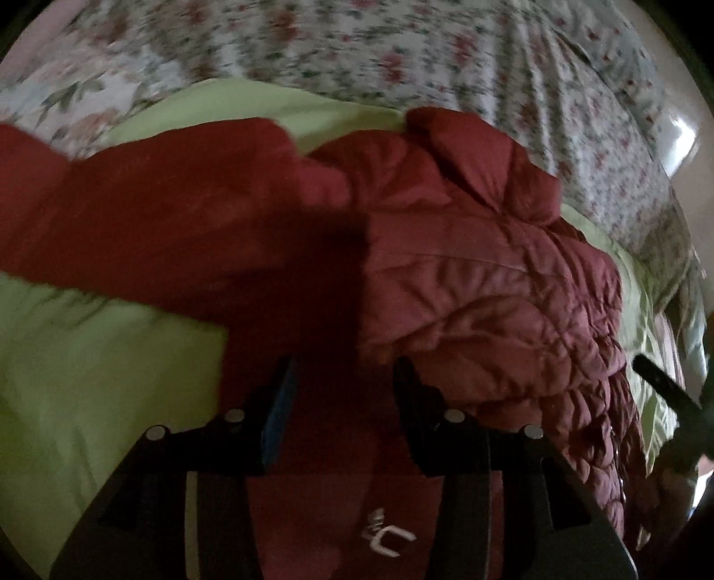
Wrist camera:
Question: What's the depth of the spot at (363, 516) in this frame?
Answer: The camera is 0.111 metres from the spot at (363, 516).

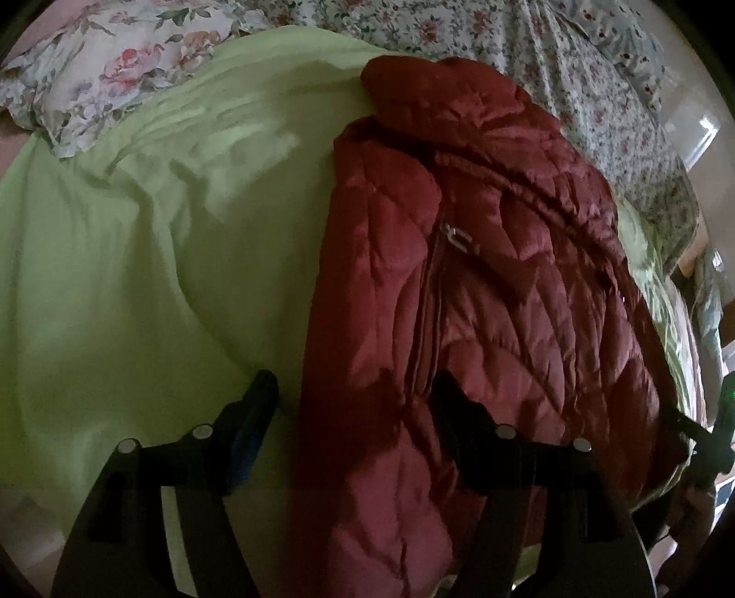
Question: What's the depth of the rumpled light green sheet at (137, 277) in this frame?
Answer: The camera is 0.140 metres from the rumpled light green sheet at (137, 277).

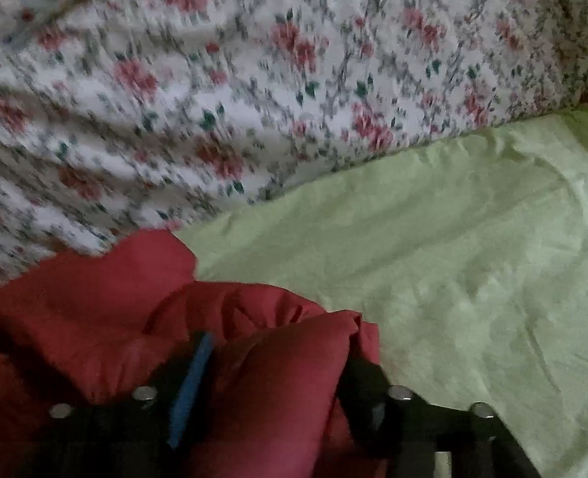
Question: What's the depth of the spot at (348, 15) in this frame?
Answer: The camera is 0.226 metres from the spot at (348, 15).

